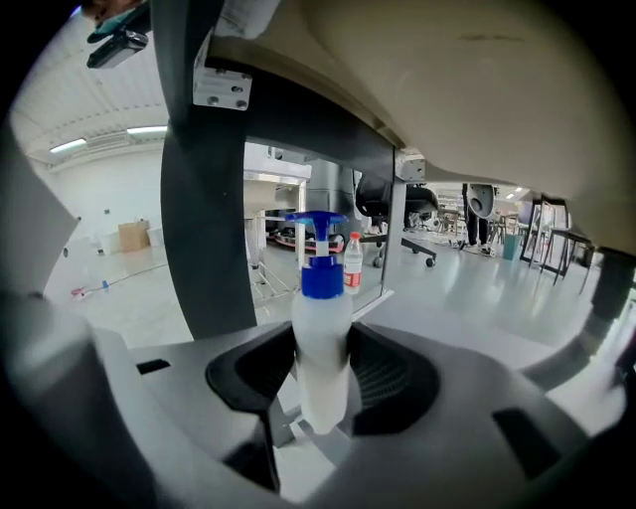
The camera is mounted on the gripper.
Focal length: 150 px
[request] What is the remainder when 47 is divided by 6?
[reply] 5
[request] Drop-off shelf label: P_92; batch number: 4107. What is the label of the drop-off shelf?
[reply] The drop-off shelf label is P_92.
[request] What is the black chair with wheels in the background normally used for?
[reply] Sitting on
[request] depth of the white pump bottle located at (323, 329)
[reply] The depth is 3 in.
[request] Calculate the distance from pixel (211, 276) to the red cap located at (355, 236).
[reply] About 18 in, straight-line.
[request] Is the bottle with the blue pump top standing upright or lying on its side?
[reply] The bottle is upright.
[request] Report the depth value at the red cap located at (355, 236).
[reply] About 20 in.
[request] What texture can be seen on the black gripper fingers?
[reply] The black gripper fingers have a pattern of fine ridges.
